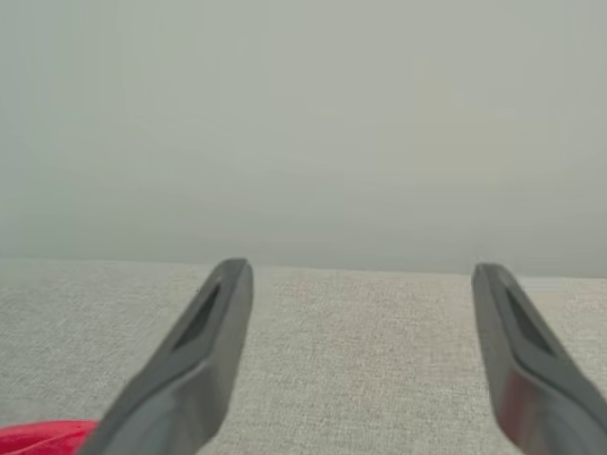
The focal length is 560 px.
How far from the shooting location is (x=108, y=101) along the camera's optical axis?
701 millimetres

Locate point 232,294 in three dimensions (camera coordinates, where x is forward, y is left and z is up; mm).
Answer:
(99, 12, -12)

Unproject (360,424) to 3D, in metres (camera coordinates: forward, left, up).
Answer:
(0.297, -0.030, -0.105)

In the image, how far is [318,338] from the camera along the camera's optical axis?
0.372m

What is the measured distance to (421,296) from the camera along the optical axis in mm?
420

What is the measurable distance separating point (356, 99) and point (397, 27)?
8.6 centimetres

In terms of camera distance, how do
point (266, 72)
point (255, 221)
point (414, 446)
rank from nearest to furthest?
point (414, 446) → point (266, 72) → point (255, 221)

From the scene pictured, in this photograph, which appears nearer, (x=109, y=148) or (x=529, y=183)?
(x=529, y=183)

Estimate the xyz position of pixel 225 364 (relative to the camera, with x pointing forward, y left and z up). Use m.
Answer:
(0.090, 0.012, -0.022)

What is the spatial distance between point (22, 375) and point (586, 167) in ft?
1.774

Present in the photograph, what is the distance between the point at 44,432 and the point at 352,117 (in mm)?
462

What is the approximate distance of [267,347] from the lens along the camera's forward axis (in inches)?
14.38

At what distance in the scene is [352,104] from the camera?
61.0 cm

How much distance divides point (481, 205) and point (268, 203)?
0.257 meters

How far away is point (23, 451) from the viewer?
22.2 centimetres

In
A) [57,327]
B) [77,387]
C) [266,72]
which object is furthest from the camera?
[266,72]

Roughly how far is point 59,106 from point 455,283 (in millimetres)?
551

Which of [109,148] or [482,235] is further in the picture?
[109,148]

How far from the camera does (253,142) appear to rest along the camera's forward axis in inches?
26.24

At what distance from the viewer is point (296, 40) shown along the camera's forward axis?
595mm

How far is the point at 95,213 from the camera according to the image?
790 mm

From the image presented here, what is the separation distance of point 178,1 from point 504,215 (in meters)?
0.430

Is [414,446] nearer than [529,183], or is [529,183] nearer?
[414,446]
